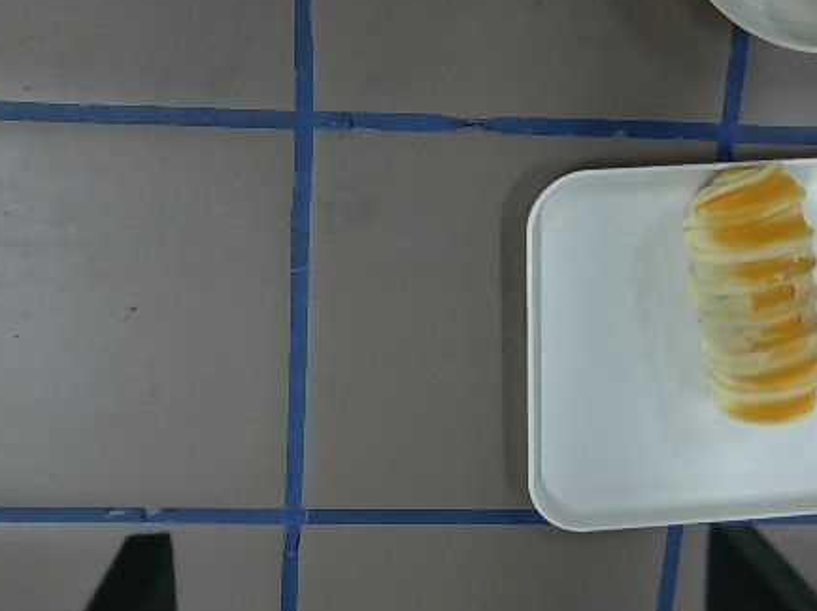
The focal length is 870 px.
The plate at pixel [633, 444] has a depth from the camera of 531 mm.
I need to move sideways to line up with the plate at pixel [633, 444], and the move is 146 mm to the right.
